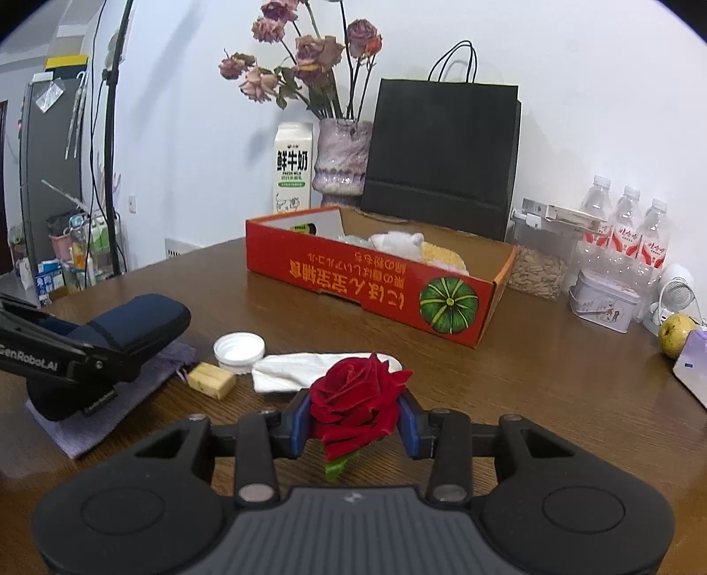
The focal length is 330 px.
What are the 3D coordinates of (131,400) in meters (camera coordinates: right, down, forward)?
(-0.157, 0.058, 0.188)

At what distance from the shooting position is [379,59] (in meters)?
0.526

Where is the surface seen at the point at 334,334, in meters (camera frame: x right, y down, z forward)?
(-0.019, 0.014, 0.304)

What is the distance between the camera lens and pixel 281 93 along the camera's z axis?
49.6 cm

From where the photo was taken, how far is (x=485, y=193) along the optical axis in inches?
17.32

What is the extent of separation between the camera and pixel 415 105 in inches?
17.74

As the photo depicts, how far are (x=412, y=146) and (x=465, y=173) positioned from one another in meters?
0.102

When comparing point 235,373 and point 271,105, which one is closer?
point 235,373

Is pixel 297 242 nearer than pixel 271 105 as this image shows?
Yes

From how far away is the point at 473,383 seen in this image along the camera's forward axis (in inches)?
10.02

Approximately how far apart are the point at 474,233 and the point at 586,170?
25.9cm

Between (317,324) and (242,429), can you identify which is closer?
(242,429)

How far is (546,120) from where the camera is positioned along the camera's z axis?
427 mm

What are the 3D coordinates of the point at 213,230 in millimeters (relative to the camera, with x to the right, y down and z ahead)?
(-463, -291, 979)

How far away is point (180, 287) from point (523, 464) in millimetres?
413

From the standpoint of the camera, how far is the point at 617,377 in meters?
0.270

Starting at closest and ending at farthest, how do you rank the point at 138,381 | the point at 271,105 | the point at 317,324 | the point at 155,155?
the point at 138,381, the point at 317,324, the point at 271,105, the point at 155,155

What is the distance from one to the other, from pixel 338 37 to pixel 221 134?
467 millimetres

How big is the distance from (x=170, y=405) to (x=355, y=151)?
1.655 ft

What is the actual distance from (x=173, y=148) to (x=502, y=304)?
3.908 feet

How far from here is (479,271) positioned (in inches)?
18.89

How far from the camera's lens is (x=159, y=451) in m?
0.070

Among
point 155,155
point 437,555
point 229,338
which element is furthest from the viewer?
point 155,155
